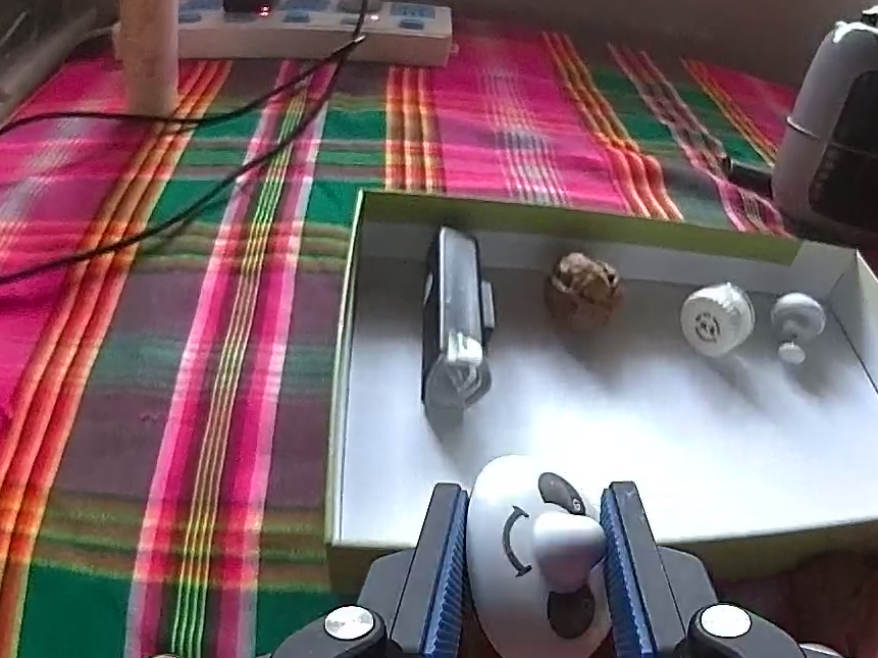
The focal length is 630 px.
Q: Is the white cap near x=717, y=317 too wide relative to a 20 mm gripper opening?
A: Yes.
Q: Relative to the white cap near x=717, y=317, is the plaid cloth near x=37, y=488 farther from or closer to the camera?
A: Closer.
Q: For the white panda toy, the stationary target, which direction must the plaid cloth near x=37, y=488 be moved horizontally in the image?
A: Right.
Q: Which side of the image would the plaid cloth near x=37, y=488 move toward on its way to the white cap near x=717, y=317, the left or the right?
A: Right.
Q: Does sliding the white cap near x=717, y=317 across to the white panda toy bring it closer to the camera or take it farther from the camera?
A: Closer.
